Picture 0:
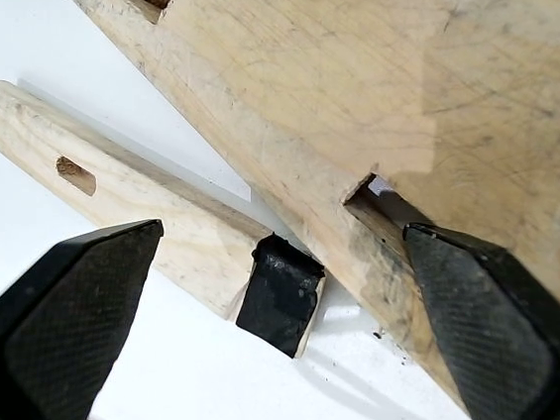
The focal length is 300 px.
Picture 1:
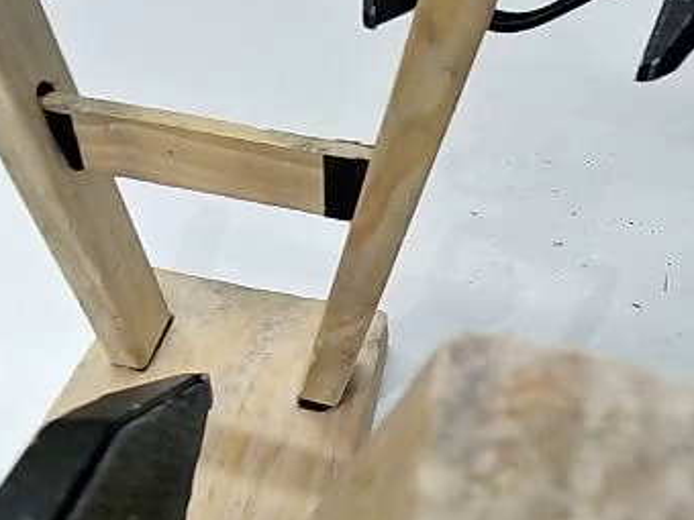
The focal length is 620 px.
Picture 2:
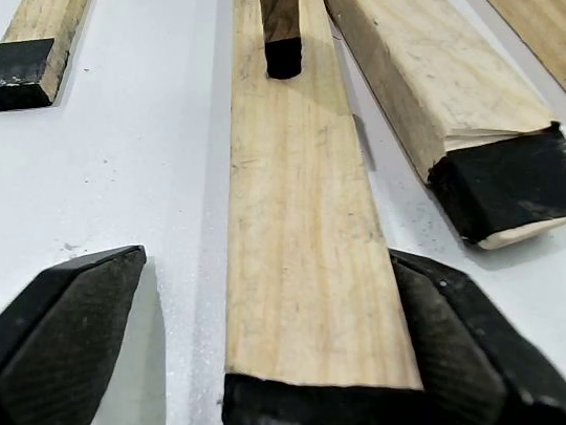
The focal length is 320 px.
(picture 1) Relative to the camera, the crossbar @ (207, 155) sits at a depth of 21.6cm.
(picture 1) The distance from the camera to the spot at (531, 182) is 47.2cm.
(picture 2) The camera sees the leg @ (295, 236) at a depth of 7.9cm.
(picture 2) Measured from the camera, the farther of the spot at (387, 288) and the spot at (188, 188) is the spot at (188, 188).
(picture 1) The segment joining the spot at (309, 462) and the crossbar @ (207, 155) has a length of 13.8cm.
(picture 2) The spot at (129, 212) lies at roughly 11.2cm from the camera.
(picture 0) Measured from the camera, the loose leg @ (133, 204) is 13.6cm away.
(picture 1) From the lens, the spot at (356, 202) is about 20.7cm away.
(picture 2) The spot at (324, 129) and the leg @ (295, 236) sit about 3.6cm from each other.
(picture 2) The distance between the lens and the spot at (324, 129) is 9.6cm.
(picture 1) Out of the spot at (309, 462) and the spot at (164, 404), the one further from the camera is the spot at (309, 462).
